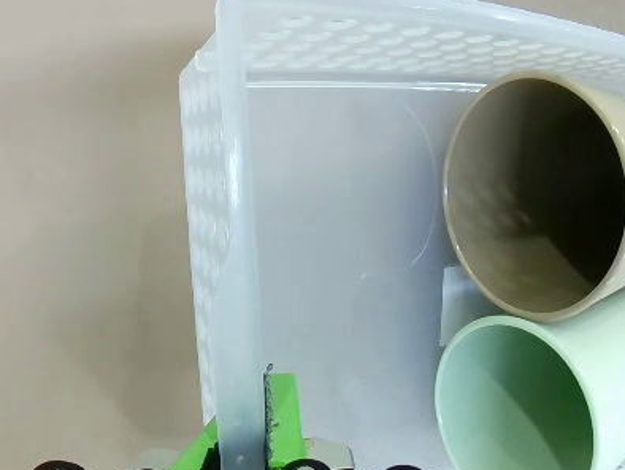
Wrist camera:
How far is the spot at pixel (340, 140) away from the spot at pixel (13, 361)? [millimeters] Approximately 167 millimeters.
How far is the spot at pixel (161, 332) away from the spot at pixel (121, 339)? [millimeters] Approximately 17 millimeters.
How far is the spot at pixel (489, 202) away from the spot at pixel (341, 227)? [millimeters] Approximately 65 millimeters.
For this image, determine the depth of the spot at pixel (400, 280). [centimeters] It's 25.6 centimeters away.
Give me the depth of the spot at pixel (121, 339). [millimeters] 230 millimeters.
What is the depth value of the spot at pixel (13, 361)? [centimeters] Depth: 21.6 centimeters.
